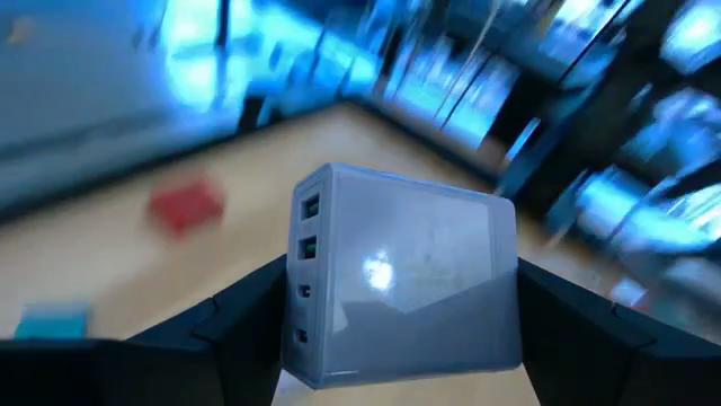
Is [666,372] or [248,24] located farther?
[248,24]

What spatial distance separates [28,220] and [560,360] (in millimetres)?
402

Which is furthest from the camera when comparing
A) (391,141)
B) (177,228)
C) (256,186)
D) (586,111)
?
(391,141)

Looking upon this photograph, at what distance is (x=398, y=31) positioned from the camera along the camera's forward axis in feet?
6.66

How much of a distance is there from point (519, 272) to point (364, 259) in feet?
0.14

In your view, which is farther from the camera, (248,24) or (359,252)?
(248,24)

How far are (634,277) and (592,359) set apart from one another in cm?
58.5

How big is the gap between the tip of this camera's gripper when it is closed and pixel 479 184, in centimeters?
51.8

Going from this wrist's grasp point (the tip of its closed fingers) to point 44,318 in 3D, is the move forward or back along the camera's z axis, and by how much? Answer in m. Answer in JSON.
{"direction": "forward", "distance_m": 0.133}

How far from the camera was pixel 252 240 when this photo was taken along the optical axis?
36.9cm

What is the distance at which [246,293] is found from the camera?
7.7 cm

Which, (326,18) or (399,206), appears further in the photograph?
(326,18)

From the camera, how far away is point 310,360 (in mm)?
73

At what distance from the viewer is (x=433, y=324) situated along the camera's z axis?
0.08 m

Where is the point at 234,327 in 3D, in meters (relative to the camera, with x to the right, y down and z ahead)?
(-0.023, 0.022, 0.065)

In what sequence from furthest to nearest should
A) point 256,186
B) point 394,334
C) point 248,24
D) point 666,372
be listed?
point 248,24 > point 256,186 > point 394,334 > point 666,372

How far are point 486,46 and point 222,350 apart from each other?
991 millimetres

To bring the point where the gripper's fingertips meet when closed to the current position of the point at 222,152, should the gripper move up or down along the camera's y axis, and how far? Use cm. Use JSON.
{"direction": "up", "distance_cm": 8.7}

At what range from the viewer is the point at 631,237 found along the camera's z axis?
559mm

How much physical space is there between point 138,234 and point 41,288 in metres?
0.08

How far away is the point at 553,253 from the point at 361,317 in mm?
524

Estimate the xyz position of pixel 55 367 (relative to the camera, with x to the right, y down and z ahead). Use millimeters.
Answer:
(-30, 16, 35)

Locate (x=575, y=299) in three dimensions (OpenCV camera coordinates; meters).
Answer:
(0.044, 0.019, 0.075)

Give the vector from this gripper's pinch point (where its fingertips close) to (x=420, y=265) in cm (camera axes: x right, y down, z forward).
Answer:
(0.3, -0.6, -2.6)

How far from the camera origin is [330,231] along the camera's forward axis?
76mm

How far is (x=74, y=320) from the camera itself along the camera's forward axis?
0.812ft

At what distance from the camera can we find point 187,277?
1.034 feet
